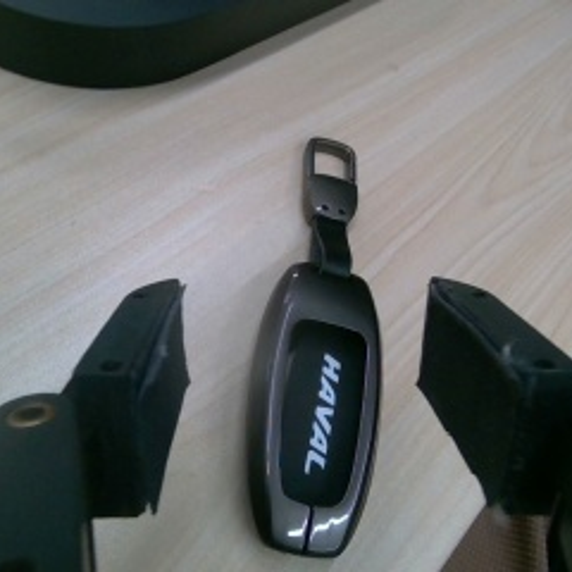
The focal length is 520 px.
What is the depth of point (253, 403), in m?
0.16
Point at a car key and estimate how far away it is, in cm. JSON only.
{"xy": [315, 368], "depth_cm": 16.0}
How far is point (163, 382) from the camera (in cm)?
8.6
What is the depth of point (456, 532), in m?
0.17
